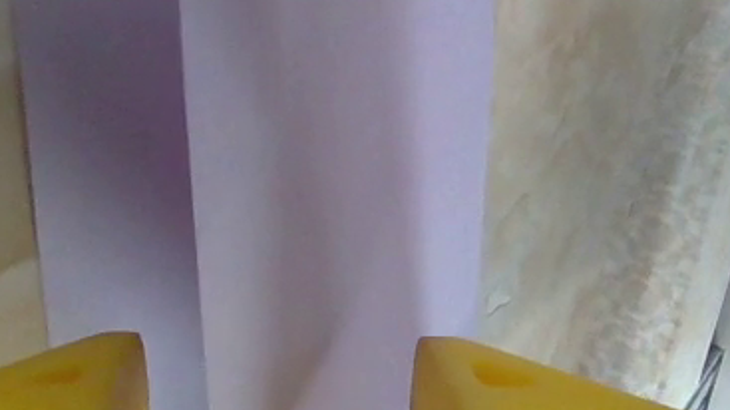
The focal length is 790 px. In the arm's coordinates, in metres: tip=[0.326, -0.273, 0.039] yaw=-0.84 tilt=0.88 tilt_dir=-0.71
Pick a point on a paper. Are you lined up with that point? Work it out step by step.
Paper: pixel (257, 90)
Spot straight below the gripper: (157, 303)
Gap right in the image ~ 0.017 m
Gap up in the image ~ 0.028 m
Image right, in the arm's axes = (cos(yaw), sin(yaw)) = (cos(-0.84), sin(-0.84)) = (0.667, -0.745)
Image up, in the arm's axes = (-sin(yaw), cos(yaw)) = (0.745, 0.667)
Move = gap right * image right + gap up * image up = 0.017 * (0.667, -0.745) + 0.028 * (0.745, 0.667) = (0.032, 0.006) m
New position = tip + move = (0.326, -0.273) + (0.032, 0.006) = (0.358, -0.267) m
Length of the move = sqrt(0.032**2 + 0.006**2) = 0.033 m
Lined up (within 0.02 m)? 0.033 >= 0.02, so no
